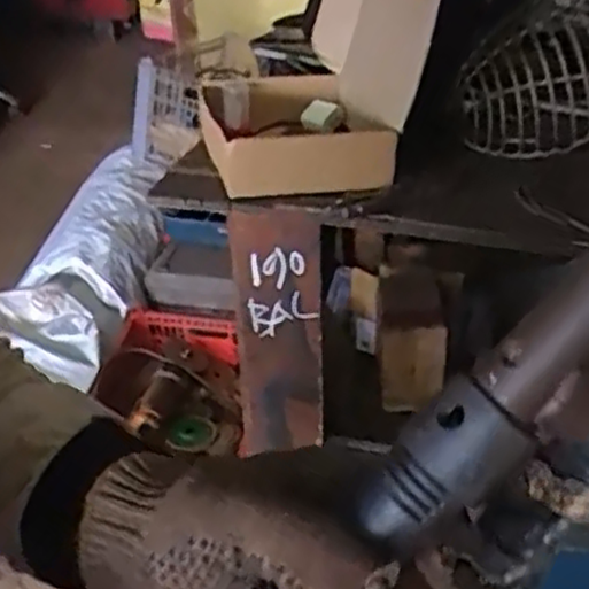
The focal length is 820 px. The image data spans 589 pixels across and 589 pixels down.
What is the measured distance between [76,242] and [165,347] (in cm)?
26.6

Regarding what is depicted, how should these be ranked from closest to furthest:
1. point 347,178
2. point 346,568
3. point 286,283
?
point 346,568 < point 347,178 < point 286,283

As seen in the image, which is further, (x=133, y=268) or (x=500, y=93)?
(x=133, y=268)

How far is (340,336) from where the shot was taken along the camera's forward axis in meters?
1.702

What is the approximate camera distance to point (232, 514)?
0.886 feet

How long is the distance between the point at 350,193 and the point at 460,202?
0.148 meters

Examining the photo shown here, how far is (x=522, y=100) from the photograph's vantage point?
1083mm

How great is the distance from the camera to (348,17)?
1082mm

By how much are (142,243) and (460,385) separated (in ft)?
4.780

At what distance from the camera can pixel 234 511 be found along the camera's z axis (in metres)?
0.271

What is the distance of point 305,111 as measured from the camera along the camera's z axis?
46.11 inches

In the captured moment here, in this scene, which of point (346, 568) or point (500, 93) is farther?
point (500, 93)

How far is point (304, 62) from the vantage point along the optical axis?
1277 millimetres

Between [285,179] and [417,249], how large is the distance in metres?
0.948

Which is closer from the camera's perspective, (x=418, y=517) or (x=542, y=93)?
(x=418, y=517)

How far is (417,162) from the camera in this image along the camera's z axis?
3.627 ft

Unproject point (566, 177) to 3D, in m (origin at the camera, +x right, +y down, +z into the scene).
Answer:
(0.352, -0.151, 1.086)

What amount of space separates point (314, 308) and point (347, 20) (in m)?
0.377

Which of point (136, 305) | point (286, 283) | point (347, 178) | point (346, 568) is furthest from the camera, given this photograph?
point (136, 305)

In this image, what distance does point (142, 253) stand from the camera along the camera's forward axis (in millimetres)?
1665

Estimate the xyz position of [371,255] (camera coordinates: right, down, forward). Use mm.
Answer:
(190, -96, 2055)

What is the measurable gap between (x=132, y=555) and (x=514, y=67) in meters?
0.924

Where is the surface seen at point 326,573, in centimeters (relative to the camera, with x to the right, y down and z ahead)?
(1.0, 8.7, 25.4)
